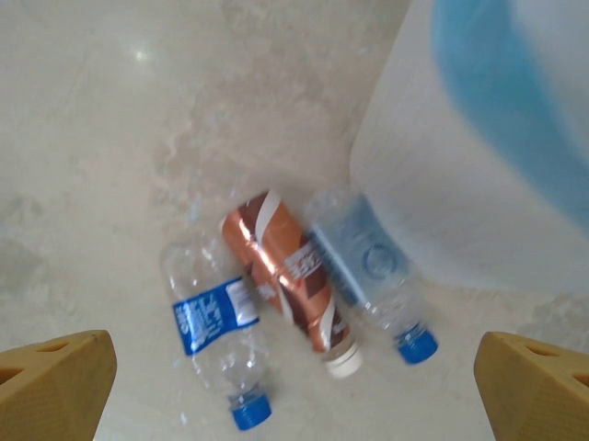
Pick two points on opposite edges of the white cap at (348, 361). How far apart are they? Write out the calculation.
Physical size ≈ 3.0 cm
Endpoints: (330, 373), (360, 354)
Apparent size = sqrt((360 - 330)^2 + (373 - 354)^2) = 36 px
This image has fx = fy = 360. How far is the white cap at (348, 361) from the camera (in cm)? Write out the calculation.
Depth = focal length * physical size / apparent size = 360 * 3.0 / 36 = 30.0 cm
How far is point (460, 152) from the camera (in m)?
0.16
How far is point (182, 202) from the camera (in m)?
0.34
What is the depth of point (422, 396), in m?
0.32
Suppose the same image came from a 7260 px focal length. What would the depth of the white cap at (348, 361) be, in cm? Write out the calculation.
Depth = focal length * physical size / apparent size = 7260 * 3.0 / 36 = 605.0 cm
